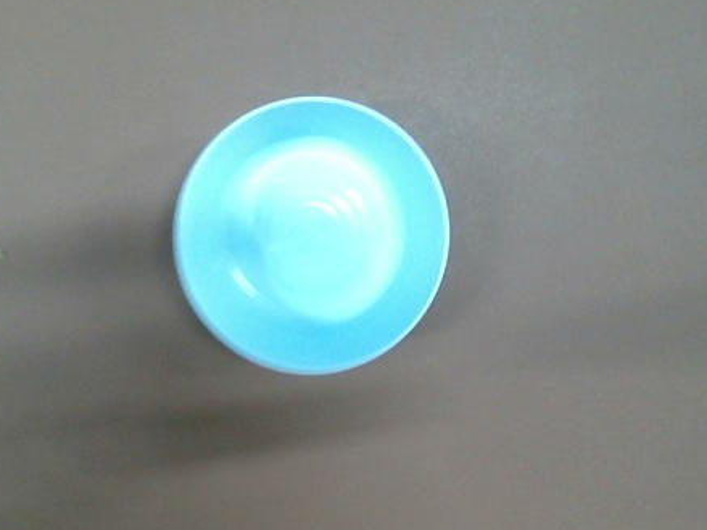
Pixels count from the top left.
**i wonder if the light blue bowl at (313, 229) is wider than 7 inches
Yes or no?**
no

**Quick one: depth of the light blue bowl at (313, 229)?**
12.4 inches

